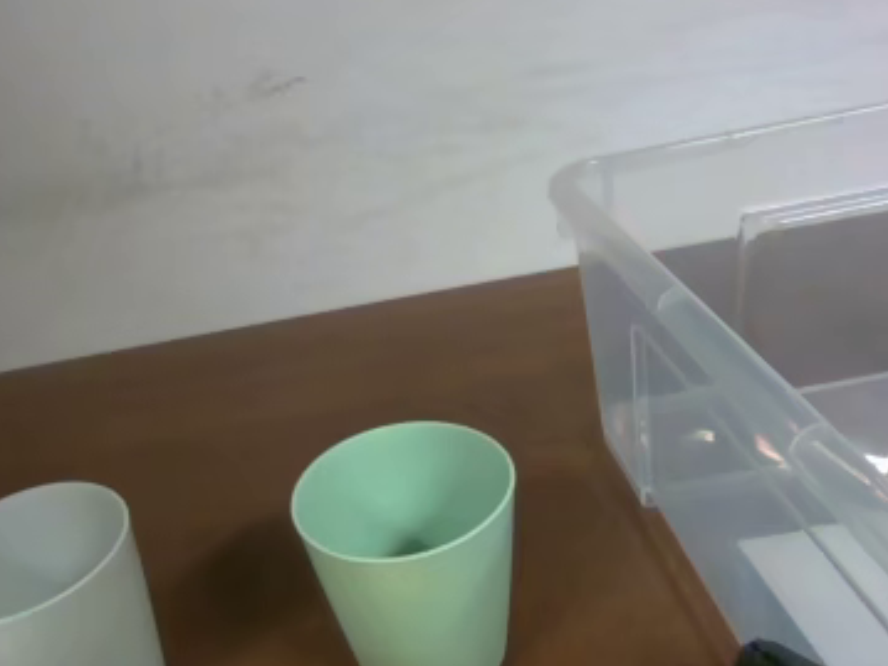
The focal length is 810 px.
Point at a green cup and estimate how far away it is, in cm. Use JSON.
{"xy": [406, 491], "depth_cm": 32.1}
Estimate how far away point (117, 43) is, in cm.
53.9
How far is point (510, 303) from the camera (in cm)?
58.3
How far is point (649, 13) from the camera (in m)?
0.54
